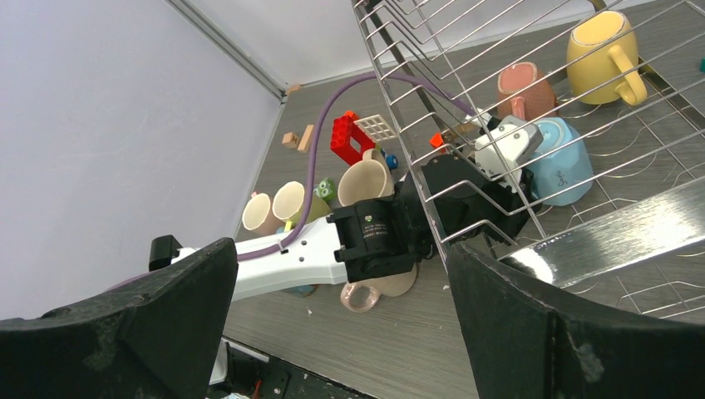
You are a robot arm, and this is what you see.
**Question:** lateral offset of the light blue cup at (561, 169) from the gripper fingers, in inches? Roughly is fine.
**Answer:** 10 in to the right or so.

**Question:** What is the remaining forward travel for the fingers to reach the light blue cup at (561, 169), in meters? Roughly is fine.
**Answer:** The light blue cup at (561, 169) is 0.21 m ahead.

